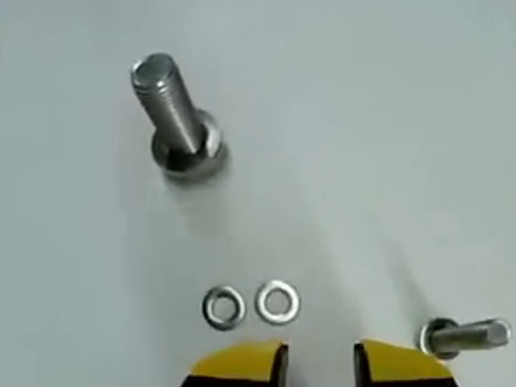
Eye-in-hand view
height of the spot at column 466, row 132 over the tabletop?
0.0 cm

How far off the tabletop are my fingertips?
2.0 cm

